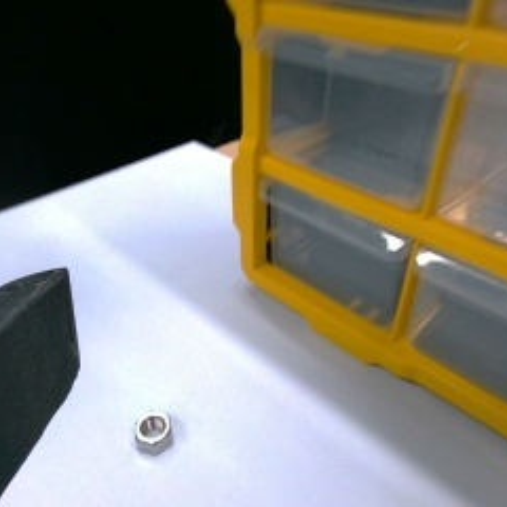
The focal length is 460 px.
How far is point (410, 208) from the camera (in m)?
0.25
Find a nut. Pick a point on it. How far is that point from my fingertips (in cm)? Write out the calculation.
Where the fingertips would meet: pixel (293, 279), depth ≈ 11.2 cm
Nut: pixel (153, 425), depth ≈ 27.6 cm
Forward = object depth - fingertip depth = 27.6 - 11.2 = 16.4 cm
Right of the fingertips ≈ -7.1 cm
Down from the fingertips ≈ 9.8 cm
Straight-line distance = sqrt(forward^2 + right^2 + down^2) = sqrt(16.4^2 + (-7.1)^2 + 9.8^2) = 20.4 cm
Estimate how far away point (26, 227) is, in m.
0.47
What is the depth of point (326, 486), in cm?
25.0
